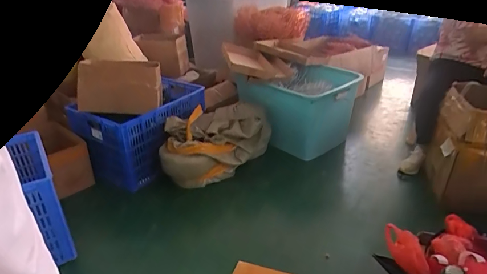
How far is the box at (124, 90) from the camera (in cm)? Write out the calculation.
Endpoints: (77, 86), (161, 88)
Physical size ≈ 43.5 cm
Apparent size = √((161 - 77)² + (88 - 86)²) = 84 px
Focal length ≈ 340 px
Depth = focal length · physical size / apparent size = 340 · 43.5 / 84 = 176.1 cm
